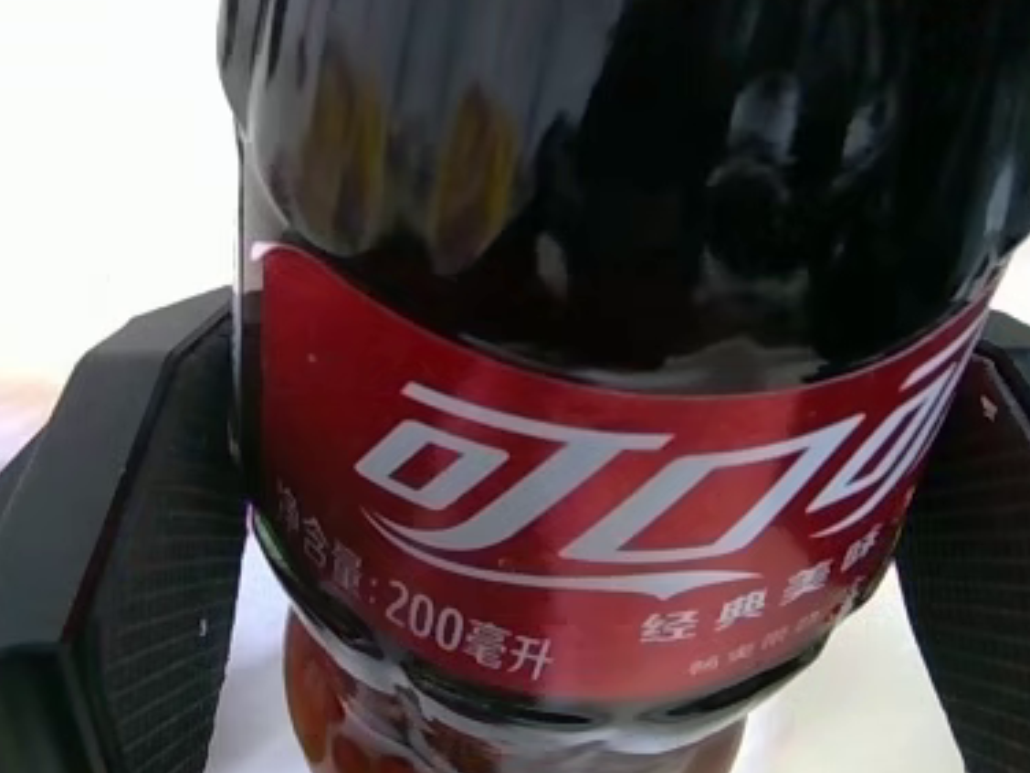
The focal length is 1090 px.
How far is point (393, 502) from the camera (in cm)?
6.6
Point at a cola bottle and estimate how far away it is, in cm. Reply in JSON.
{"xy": [521, 346], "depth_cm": 5.8}
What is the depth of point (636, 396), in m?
0.058
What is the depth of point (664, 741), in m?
0.076
